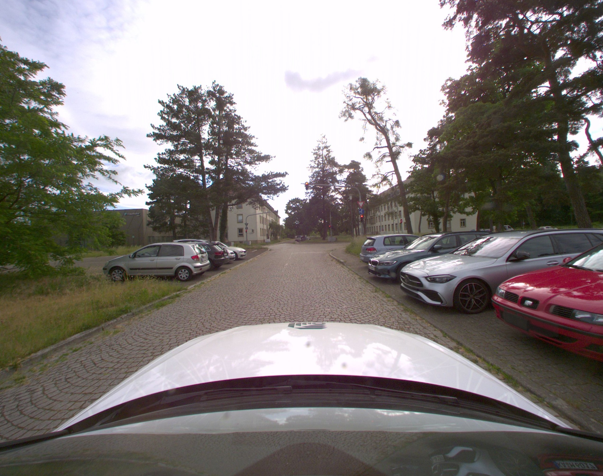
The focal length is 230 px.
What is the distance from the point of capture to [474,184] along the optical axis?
2210 centimetres

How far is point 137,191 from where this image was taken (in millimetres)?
11174

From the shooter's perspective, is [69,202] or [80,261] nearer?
[69,202]

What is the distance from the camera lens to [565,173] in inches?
419

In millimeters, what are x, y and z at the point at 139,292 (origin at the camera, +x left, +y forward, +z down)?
(4500, 6452, 1479)

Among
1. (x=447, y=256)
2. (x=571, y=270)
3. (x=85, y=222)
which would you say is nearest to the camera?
(x=571, y=270)

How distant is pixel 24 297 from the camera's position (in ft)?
21.8

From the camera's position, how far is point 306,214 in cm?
5329

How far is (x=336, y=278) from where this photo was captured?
8.34m

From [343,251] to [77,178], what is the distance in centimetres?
1724

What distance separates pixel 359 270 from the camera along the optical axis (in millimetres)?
9955

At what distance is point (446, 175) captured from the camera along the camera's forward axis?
40.4ft

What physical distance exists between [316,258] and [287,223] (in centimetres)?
5093

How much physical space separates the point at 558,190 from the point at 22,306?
64.0 ft

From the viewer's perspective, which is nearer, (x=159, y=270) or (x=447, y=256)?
(x=447, y=256)

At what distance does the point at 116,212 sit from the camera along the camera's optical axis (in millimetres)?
9048

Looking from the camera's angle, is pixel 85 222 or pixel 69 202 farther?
pixel 85 222

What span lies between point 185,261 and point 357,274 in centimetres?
674

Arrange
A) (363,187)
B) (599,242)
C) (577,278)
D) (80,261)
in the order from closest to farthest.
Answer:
(577,278) < (599,242) < (80,261) < (363,187)

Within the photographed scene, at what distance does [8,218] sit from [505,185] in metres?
17.8

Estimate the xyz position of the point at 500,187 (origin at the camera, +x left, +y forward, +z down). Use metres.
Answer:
(-8.50, 9.73, -2.15)

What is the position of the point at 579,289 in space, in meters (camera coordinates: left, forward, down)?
(-3.19, 2.62, 0.59)

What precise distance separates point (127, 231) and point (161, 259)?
158ft
